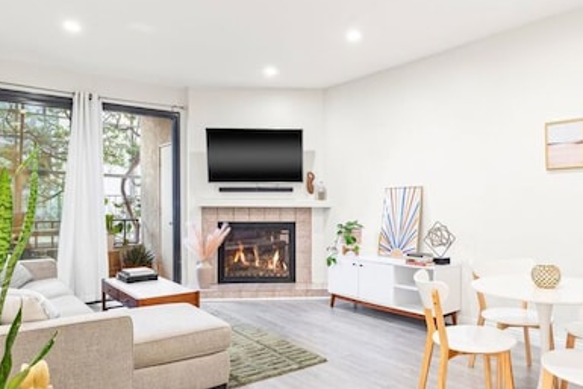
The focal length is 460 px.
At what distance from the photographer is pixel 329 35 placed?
13.3ft

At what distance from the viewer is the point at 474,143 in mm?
4044

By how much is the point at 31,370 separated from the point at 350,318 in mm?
3602

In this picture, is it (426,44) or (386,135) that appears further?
(386,135)

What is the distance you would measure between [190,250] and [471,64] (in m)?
3.87

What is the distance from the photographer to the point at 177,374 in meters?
2.67

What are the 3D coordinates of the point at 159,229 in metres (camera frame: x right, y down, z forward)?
(-1.83, 0.50, 6.80)

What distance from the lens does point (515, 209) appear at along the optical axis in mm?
3680

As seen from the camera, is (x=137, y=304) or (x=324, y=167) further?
(x=324, y=167)

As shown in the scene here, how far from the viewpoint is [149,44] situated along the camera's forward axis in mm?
4438

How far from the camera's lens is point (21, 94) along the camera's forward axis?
5.22 m

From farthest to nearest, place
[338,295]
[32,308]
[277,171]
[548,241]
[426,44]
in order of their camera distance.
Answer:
[277,171], [338,295], [426,44], [548,241], [32,308]

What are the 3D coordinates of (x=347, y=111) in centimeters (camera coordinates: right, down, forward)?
(69, -100, 555)

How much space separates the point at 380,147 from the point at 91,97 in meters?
3.29

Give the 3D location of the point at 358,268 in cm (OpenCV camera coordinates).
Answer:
(71, 77, 474)

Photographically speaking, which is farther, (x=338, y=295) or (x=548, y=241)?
(x=338, y=295)

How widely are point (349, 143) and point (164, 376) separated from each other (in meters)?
3.62

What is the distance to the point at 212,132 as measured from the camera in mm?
5858

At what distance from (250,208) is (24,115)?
261cm

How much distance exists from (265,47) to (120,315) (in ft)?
9.49

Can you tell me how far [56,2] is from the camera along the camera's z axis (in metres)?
3.58

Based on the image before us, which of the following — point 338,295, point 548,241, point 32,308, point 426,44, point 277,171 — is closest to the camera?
point 32,308

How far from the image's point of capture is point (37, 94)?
5277mm
